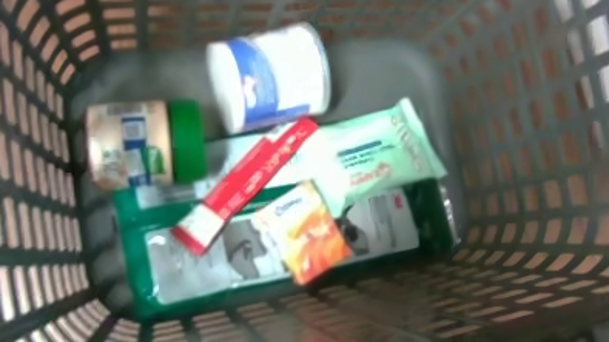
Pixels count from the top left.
Operator: If the orange sachet @ (x=309, y=231) were mistakenly moved to exactly where the green-lidded jar is, would it shift to the right or left?
(1) left (2) right
Robot: 1
Operator: If I'm facing the camera, should I look to my right or left of the green-lidded jar to find the soft green pack?
(1) left (2) right
Robot: 1
Operator: Pushed sideways the long way to the frame's border, which border does the dark green box @ (x=188, y=273) hit, right or left?
(1) right (2) left
Robot: 1
